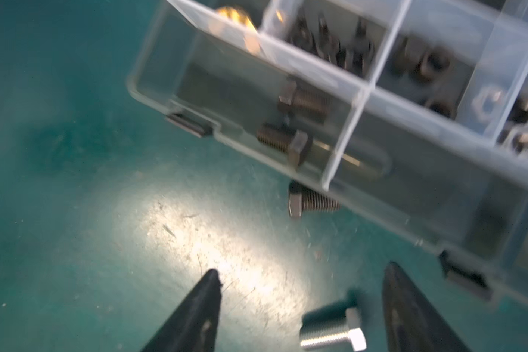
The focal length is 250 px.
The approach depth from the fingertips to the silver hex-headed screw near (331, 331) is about 2.0 inches.
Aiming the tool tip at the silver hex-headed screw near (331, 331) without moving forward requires 1.1 inches right and 4.4 inches down.
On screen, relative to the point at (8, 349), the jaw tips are higher.
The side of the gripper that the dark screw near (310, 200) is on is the right.
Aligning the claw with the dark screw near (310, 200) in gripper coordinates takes 0.4 inches right and 1.1 inches down.
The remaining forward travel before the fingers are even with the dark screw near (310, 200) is 3.6 inches.
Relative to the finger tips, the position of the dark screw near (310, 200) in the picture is higher.
